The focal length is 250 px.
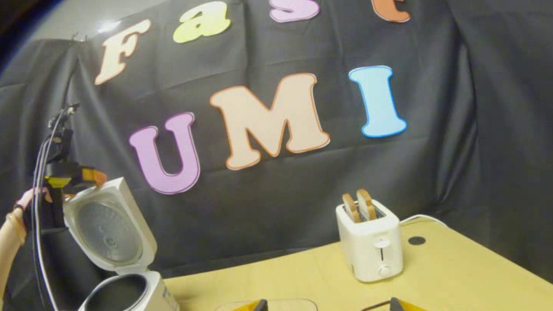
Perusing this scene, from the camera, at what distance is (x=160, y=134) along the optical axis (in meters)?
0.833

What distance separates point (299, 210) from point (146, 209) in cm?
58.0

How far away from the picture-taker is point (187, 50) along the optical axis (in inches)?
32.98

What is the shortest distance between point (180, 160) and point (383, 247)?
729mm

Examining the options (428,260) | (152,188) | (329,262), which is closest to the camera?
(428,260)

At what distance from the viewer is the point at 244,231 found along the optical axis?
2.812 feet

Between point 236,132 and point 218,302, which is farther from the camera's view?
point 236,132

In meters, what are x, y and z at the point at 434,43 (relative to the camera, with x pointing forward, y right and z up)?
(0.813, 0.627, 0.619)

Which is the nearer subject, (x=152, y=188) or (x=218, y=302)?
(x=218, y=302)

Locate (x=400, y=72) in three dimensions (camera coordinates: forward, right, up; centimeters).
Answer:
(83.0, 45.4, 40.2)

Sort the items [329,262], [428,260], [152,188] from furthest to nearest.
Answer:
[152,188] → [329,262] → [428,260]

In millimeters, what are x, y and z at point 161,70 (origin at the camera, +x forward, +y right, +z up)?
(830, -468, 400)

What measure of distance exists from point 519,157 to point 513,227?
0.339 m

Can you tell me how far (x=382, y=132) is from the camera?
2.722ft

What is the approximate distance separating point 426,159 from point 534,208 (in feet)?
1.687

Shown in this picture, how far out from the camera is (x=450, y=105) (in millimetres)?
804

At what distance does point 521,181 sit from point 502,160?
0.427 ft

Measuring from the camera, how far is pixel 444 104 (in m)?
0.794

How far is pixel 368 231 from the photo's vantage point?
477 millimetres

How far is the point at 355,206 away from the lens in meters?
0.567

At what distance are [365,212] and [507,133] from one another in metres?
0.733

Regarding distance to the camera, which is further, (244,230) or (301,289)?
(244,230)

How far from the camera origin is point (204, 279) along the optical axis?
671mm
